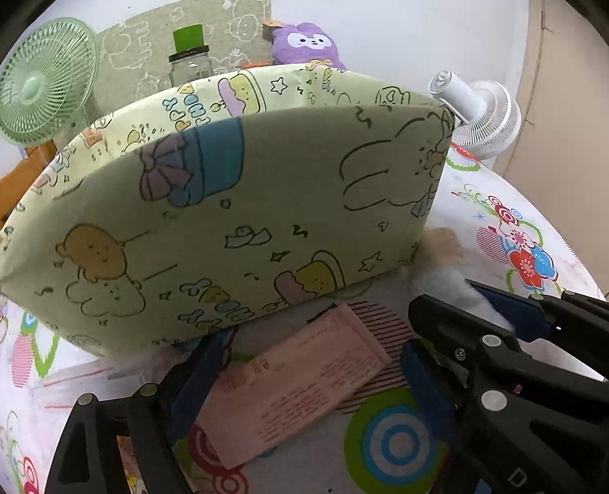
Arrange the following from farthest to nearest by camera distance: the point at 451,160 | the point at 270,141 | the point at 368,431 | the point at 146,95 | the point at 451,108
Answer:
the point at 451,108 → the point at 146,95 → the point at 451,160 → the point at 368,431 → the point at 270,141

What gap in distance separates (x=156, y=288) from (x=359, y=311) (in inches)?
3.85

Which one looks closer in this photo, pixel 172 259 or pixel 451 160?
pixel 172 259

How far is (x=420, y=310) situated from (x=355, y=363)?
3.8 centimetres

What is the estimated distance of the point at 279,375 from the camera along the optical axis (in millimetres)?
96

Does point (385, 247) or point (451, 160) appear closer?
point (385, 247)

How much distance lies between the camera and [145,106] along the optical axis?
139mm

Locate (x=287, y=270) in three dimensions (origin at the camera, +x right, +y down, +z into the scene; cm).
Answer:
(-0.7, 0.9, 9.9)

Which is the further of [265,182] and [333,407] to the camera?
[333,407]

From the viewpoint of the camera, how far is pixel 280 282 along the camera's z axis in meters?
0.103

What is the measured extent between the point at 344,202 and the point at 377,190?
0.044ft

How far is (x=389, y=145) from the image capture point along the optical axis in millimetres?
71

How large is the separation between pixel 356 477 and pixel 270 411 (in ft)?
0.162

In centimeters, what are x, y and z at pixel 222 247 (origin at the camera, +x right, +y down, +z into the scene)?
(-2.6, 0.0, 7.7)

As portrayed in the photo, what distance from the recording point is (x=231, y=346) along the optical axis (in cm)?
11.5

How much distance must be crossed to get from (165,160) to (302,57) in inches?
18.63

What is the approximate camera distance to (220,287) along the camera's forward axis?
91 mm

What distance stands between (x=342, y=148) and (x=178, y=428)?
10.0cm

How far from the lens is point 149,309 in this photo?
81mm

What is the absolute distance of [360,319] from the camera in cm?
12.4

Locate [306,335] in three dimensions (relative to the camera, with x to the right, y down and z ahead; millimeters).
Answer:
(1, 42, 112)

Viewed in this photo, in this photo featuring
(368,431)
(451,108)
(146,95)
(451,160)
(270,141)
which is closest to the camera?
(270,141)

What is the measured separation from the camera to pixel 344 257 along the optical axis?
106 millimetres
